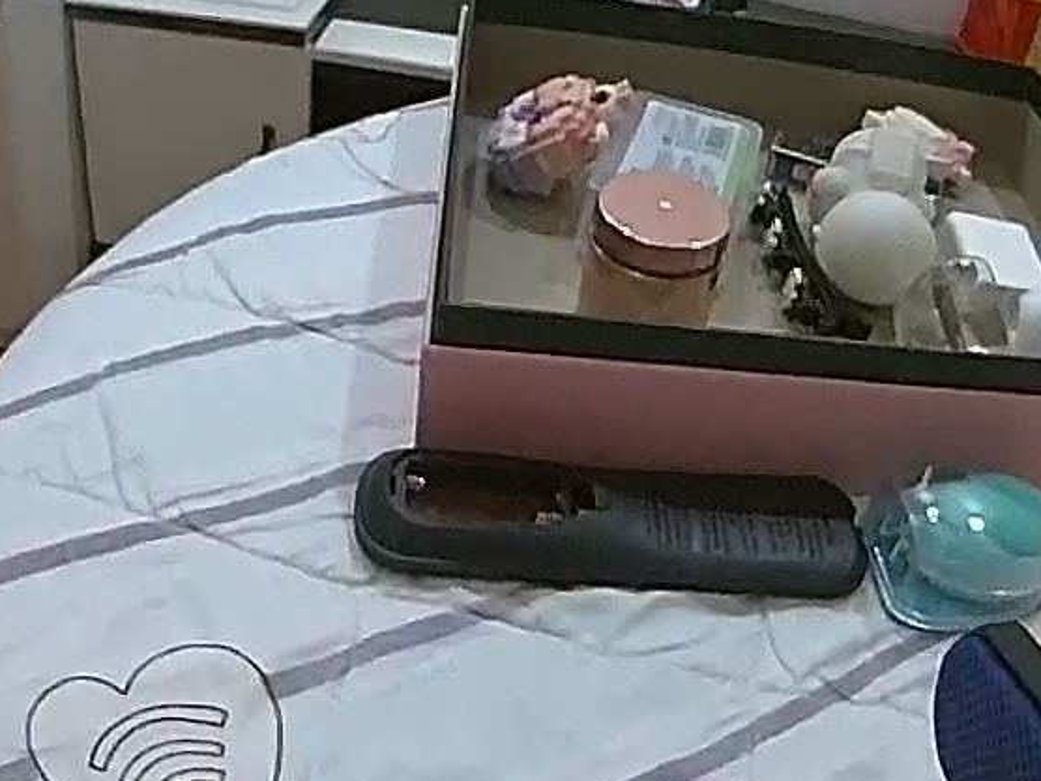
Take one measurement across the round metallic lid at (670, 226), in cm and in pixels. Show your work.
Real span ≈ 4.4 cm
Opposite edges: (595, 211), (727, 238)
Span in the image = √((727 − 595)² + (238 − 211)²) = 135 px
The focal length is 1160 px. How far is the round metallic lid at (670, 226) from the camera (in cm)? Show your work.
Distance = focal length × real span / span in the image = 1160 × 4.4 / 135 = 37.8 cm
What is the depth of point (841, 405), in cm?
33.4
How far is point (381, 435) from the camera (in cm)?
36.0
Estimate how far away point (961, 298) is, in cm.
38.9
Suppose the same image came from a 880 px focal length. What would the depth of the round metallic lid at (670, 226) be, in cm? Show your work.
Distance = focal length × real span / span in the image = 880 × 4.4 / 135 = 28.7 cm
